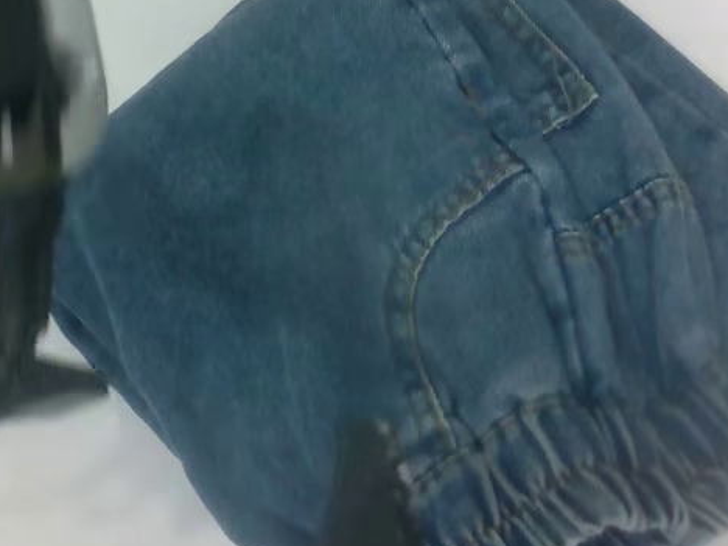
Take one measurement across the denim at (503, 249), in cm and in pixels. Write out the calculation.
Physical size ≈ 24.4 cm
Edges: (202, 495), (709, 81)
Size in pixels = √((709 − 202)² + (495 − 81)²) = 655 px
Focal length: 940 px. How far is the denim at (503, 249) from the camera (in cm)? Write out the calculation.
Depth = focal length × physical size / size in pixels = 940 × 24.4 / 655 = 35.0 cm
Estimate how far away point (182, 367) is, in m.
0.35
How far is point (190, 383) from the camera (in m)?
0.35
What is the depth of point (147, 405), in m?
0.37
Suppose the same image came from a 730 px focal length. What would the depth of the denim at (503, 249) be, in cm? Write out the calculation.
Depth = focal length × physical size / size in pixels = 730 × 24.4 / 655 = 27.2 cm
